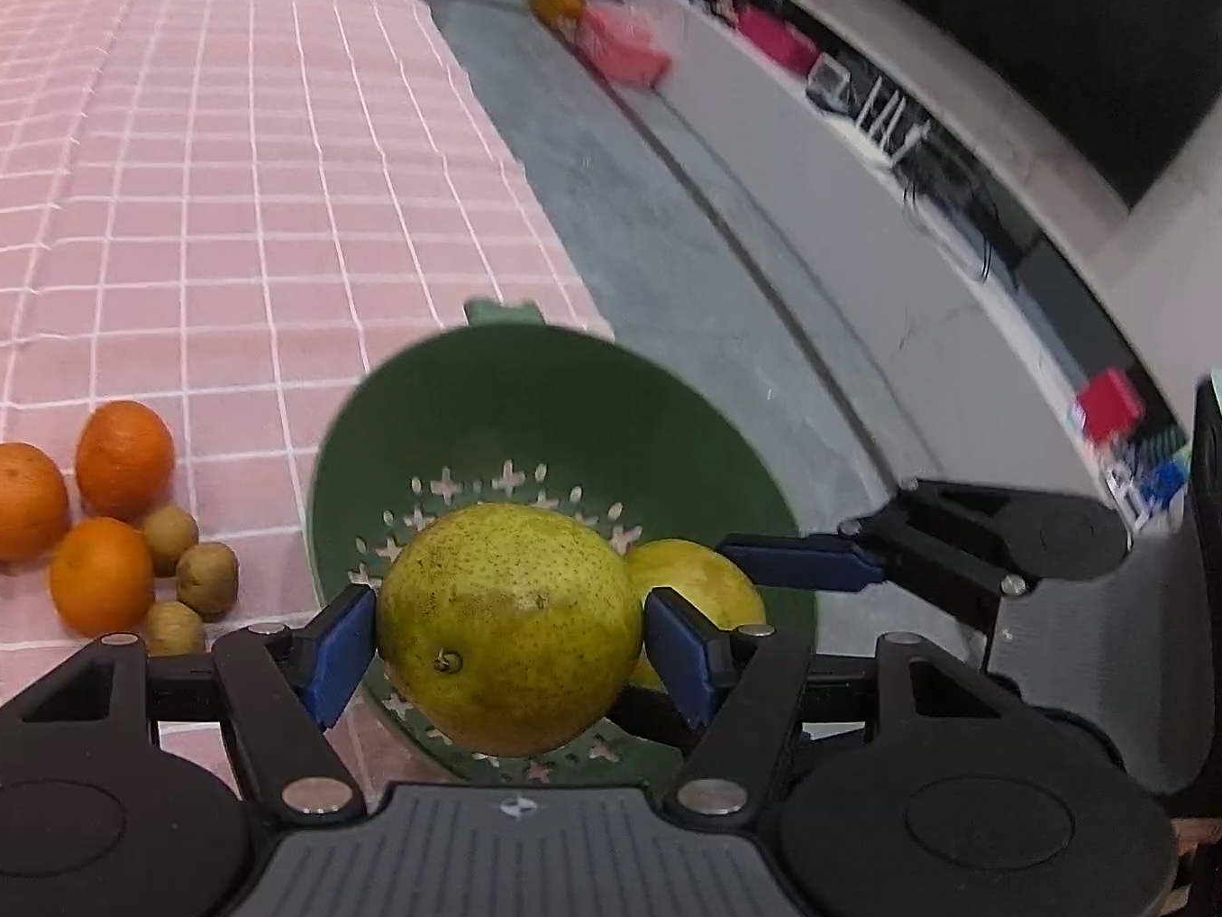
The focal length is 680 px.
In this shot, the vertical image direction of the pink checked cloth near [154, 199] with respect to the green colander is up.
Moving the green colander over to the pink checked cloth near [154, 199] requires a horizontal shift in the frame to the left.
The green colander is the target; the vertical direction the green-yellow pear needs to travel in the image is up.
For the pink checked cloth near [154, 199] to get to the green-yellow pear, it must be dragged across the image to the right.
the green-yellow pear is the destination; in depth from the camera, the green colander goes closer
